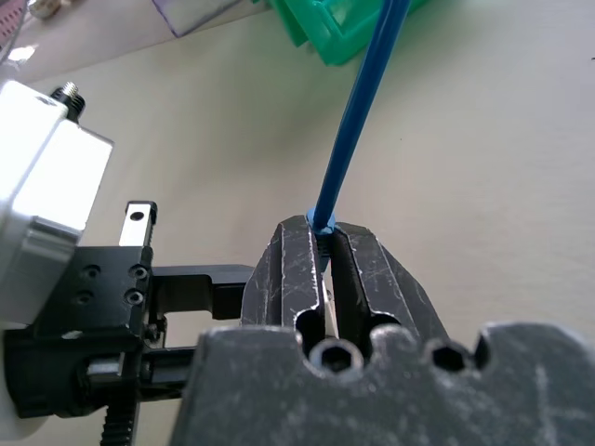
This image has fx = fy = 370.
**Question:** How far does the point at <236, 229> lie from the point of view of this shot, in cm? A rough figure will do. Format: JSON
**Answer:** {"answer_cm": 20}

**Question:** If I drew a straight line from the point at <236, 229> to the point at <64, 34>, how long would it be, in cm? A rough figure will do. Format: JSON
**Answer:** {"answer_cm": 54}

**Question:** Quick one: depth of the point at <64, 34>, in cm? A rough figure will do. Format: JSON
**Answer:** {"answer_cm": 54}

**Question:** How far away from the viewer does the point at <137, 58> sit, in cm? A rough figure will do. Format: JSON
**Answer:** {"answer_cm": 39}

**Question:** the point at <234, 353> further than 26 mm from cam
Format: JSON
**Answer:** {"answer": true}

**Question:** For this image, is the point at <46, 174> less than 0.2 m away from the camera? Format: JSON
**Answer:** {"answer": true}

